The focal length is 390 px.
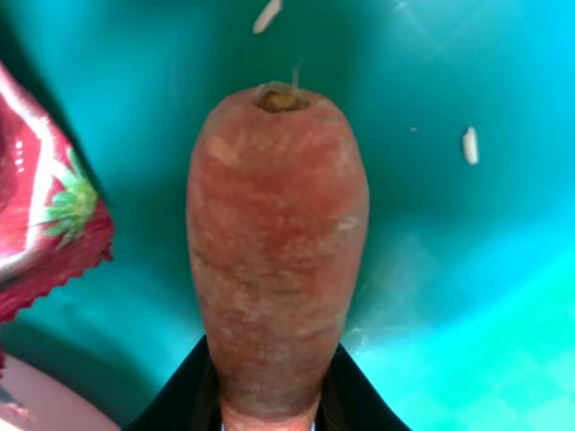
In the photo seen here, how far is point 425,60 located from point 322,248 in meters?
0.038

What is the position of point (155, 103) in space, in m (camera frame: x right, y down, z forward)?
(-0.025, -0.022, 0.074)

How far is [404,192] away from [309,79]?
0.029 meters

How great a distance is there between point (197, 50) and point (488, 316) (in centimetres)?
8.5

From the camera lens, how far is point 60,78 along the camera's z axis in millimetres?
72

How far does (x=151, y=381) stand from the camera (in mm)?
104

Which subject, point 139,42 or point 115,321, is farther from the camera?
point 115,321

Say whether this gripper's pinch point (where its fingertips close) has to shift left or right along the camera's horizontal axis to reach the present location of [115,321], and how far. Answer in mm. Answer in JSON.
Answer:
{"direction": "left", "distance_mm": 38}

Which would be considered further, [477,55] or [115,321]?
[115,321]

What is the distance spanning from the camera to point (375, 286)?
0.290ft

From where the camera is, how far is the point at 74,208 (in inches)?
2.98

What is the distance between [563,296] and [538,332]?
0.035ft

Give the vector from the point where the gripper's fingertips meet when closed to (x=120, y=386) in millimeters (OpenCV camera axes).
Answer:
(-41, 13, 10)

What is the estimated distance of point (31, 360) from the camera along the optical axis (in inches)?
4.04

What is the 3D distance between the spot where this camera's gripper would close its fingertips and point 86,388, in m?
0.054

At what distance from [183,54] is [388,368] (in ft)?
0.281

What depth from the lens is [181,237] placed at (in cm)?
8.5

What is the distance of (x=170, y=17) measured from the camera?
6.7cm

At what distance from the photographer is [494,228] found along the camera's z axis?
0.082 metres

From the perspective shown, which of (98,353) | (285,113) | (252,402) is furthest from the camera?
(98,353)

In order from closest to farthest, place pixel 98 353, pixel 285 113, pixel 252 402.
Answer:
pixel 285 113, pixel 252 402, pixel 98 353

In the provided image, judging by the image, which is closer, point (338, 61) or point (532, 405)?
point (338, 61)

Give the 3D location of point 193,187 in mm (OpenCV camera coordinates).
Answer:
(-16, -5, 65)

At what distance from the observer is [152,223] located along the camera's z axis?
0.275 ft

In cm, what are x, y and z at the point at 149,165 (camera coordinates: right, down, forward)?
(-2.8, -1.0, 7.9)

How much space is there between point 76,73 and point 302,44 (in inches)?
1.69
